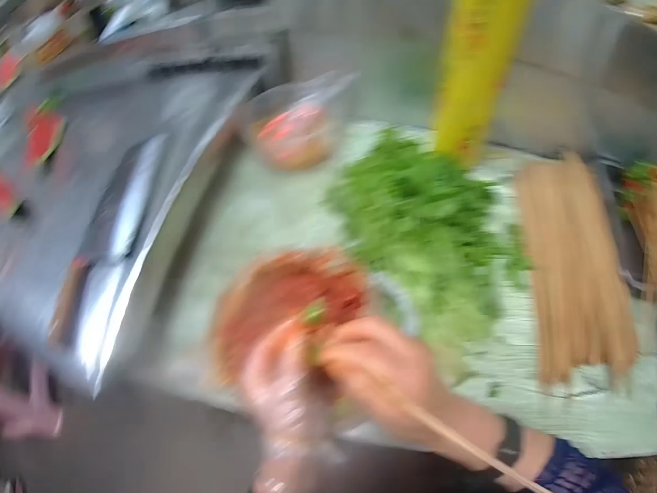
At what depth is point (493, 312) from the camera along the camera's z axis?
1.373 feet

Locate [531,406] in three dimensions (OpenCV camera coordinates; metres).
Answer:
(0.257, 0.205, 0.357)

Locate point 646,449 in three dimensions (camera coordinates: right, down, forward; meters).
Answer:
(0.461, 0.297, 0.281)

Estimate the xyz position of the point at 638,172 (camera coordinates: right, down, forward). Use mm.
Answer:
(589, -167, 464)

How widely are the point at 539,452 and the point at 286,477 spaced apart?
0.793 ft

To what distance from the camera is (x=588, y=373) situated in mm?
358

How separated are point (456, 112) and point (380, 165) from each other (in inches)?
5.63

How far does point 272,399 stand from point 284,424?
0.025 metres

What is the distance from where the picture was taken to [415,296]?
42.2cm

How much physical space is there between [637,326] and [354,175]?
0.514 m

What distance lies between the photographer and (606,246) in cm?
43.4

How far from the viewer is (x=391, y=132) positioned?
0.562m

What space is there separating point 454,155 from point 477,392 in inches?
13.69

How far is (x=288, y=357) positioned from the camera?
287 millimetres

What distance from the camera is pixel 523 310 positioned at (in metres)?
0.422

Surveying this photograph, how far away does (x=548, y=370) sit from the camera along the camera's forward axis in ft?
1.220

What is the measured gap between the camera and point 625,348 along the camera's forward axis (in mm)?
358
